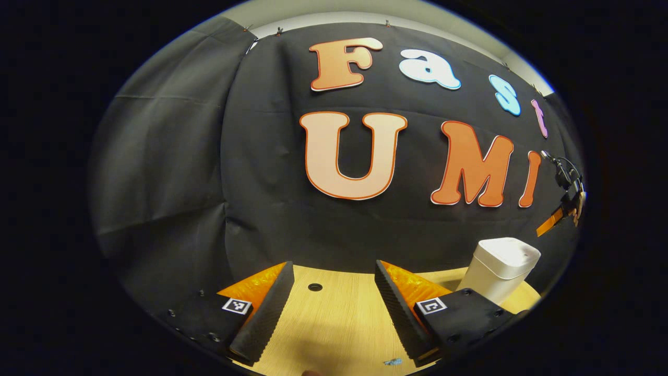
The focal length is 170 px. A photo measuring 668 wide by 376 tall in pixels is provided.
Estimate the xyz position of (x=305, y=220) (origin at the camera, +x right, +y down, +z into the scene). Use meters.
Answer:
(-0.106, 0.116, 0.585)

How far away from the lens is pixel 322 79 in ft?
1.529

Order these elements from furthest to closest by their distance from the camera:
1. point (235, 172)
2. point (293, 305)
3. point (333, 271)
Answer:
point (333, 271)
point (235, 172)
point (293, 305)

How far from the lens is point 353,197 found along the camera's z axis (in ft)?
1.740

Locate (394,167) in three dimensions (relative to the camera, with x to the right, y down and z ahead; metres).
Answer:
(0.185, -0.086, 0.489)

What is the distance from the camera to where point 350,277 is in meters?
0.596

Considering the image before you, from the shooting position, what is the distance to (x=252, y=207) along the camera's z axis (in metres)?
0.539

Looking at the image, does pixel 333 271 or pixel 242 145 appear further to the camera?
pixel 333 271

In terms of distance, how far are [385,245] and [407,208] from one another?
0.179 meters

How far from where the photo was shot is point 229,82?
42.4cm

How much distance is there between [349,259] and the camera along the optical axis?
23.36 inches

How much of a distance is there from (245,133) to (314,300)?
2.245ft

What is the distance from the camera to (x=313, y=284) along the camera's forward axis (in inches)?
21.16

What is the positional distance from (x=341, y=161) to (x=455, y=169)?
0.376m

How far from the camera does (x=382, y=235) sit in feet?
1.827

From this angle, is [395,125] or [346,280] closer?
[395,125]

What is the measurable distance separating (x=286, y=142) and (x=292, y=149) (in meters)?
0.033

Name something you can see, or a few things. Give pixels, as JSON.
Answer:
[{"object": "bin", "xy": [502, 269]}]
